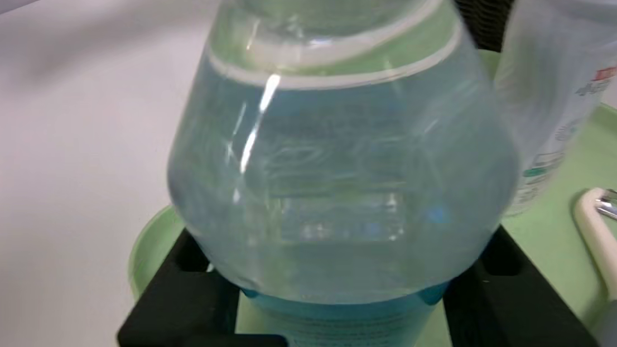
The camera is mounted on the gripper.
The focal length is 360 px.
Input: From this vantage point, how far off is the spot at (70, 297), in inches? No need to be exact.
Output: Somewhere near 8 in.
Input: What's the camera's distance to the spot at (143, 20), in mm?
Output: Estimated at 382 mm.
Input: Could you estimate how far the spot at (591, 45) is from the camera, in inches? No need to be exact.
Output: Close to 4 in.
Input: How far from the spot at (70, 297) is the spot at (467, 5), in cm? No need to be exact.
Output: Somewhere around 29 cm.
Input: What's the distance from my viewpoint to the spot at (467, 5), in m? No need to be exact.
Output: Somewhere near 0.24 m.
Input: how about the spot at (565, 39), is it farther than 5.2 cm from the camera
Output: Yes.
